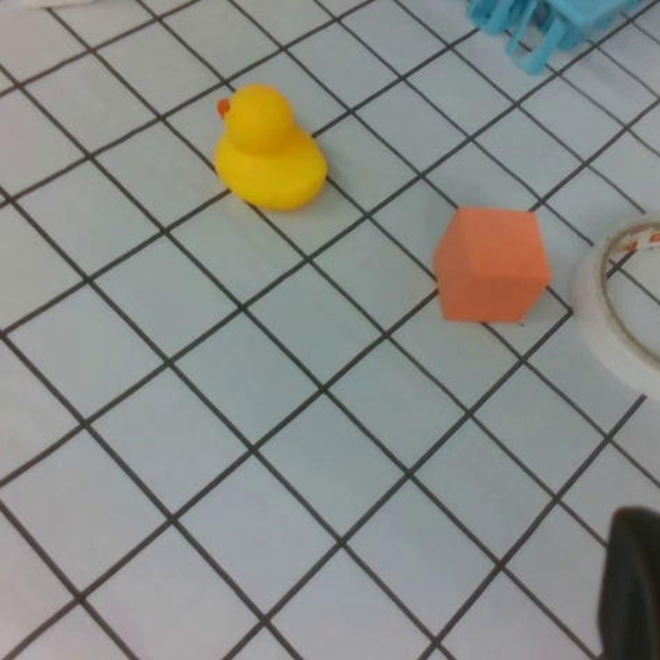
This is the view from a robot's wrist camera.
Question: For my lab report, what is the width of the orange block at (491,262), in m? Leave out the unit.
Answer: 0.051

